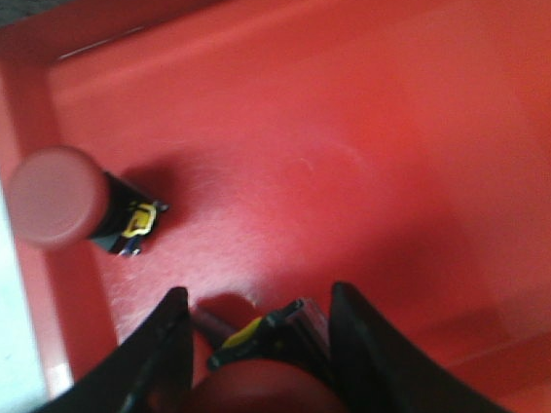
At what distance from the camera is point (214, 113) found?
0.251 meters

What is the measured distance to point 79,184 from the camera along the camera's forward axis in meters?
0.170

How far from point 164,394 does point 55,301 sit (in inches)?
5.96

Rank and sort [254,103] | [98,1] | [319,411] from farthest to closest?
1. [254,103]
2. [98,1]
3. [319,411]

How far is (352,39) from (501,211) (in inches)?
4.47

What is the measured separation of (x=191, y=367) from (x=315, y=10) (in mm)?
208

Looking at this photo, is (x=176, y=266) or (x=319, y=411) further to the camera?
(x=176, y=266)

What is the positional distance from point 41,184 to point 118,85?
102 millimetres

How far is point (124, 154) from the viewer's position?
249mm

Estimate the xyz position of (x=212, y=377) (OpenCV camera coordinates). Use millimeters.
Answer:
(-12, 33, 95)

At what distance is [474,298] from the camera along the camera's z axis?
0.754 feet

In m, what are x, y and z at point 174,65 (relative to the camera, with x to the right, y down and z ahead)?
(-0.054, -0.076, 0.255)

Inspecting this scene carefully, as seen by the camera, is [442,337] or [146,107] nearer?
[442,337]

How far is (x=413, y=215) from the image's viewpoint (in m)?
0.237

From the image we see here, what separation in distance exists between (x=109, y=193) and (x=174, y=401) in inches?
4.22

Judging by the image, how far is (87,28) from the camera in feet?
0.774

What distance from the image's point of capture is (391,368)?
7.9 centimetres

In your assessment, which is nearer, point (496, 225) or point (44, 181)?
point (44, 181)

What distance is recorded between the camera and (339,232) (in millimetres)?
237

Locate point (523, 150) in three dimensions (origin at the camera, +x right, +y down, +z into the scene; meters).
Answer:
(0.120, -0.027, 0.239)

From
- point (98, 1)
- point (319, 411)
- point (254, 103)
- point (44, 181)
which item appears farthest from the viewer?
point (254, 103)

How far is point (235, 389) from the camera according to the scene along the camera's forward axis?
9.0 cm
